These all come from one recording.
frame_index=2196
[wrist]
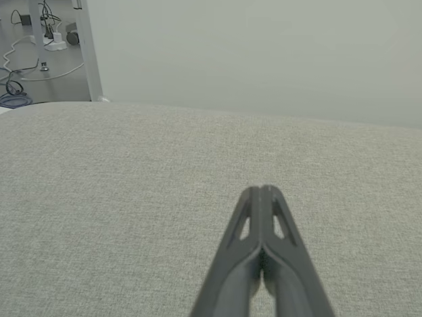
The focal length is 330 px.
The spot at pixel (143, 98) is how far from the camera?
0.738 meters

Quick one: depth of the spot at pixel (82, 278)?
0.230 meters

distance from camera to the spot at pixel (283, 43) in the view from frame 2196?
0.618 meters

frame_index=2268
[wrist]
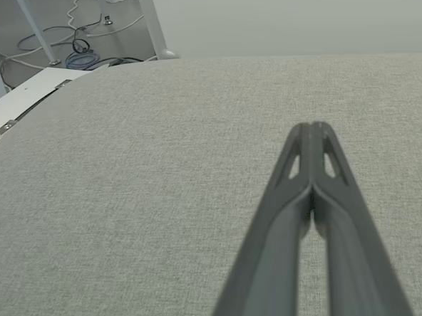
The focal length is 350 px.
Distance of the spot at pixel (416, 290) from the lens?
0.197 meters

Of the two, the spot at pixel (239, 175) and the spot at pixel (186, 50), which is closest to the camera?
the spot at pixel (239, 175)

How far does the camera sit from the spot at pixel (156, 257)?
0.261 meters

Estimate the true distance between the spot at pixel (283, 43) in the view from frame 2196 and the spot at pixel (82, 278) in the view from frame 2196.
0.539 meters

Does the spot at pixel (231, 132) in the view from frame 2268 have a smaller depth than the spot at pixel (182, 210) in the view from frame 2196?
no

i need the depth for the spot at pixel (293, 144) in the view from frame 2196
0.373 meters

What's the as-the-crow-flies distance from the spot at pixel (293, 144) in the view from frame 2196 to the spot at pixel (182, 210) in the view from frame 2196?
0.162 meters

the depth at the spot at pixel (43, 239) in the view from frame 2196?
0.260 meters

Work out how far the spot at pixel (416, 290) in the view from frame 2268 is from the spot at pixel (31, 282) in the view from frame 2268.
0.250 meters

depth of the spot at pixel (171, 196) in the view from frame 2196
0.296 meters

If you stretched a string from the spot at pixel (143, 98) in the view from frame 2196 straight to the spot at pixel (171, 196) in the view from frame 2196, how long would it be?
0.485 meters

